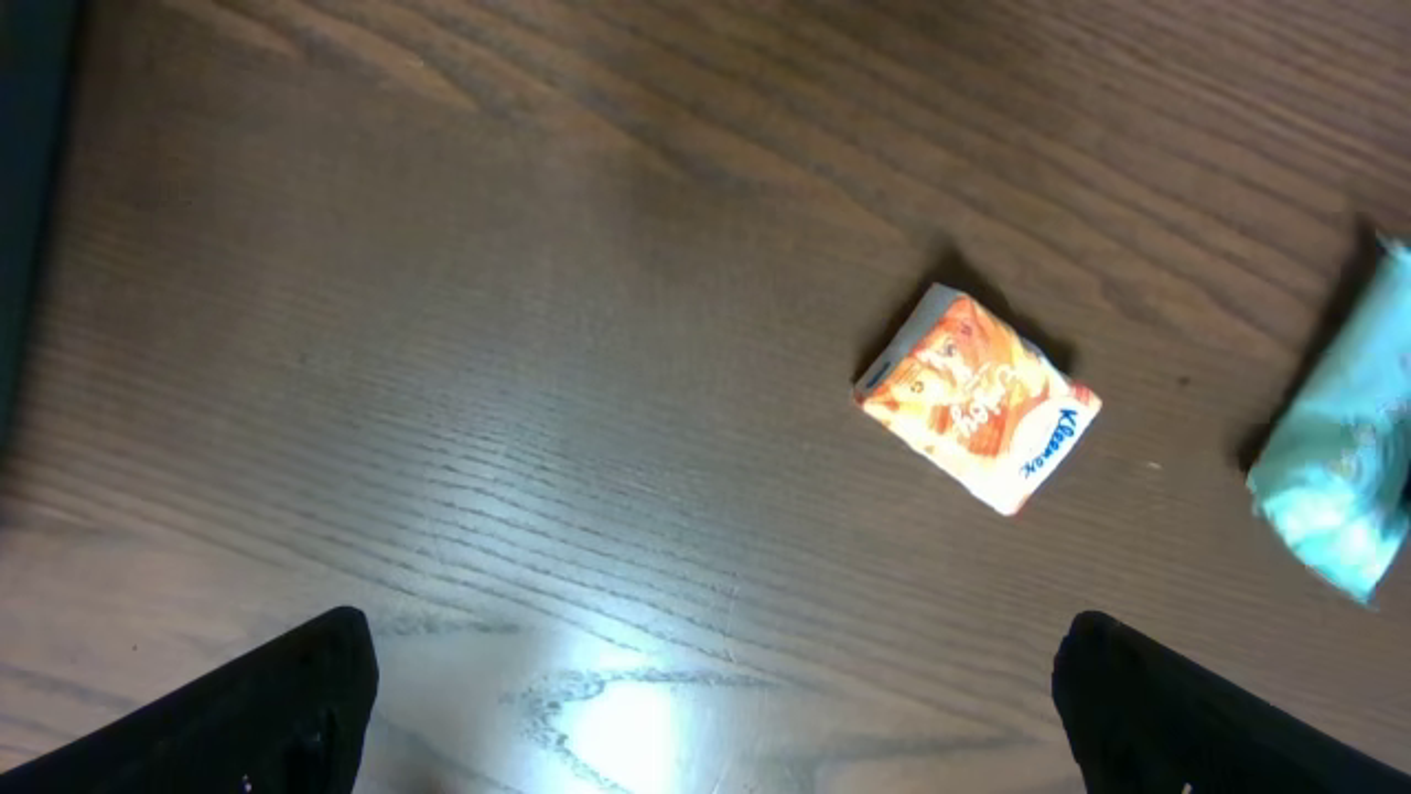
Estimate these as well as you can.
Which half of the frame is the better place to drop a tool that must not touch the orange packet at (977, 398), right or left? Left.
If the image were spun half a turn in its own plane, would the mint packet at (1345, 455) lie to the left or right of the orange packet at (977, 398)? Left.
